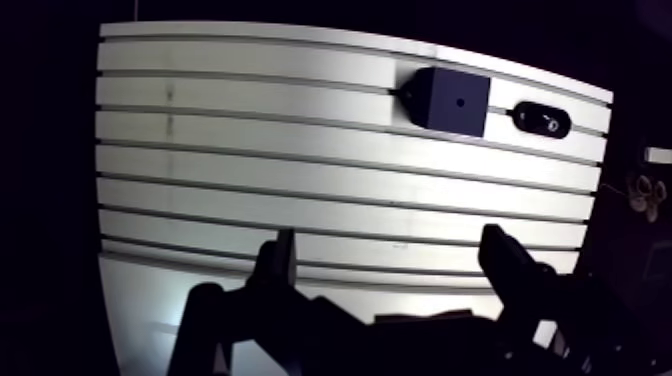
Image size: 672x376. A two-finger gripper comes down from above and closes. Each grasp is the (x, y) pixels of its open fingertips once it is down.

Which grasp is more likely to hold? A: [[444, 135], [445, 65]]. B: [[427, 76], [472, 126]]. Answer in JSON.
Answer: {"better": "A", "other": "too_narrow"}

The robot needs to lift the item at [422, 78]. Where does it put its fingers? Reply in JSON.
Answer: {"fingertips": [[438, 135], [447, 64]]}

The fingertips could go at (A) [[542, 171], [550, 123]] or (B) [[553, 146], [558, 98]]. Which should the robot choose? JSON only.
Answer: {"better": "B", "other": "finger_hits_object"}

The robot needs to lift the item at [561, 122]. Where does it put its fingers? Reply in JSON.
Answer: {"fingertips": [[549, 143], [560, 100]]}

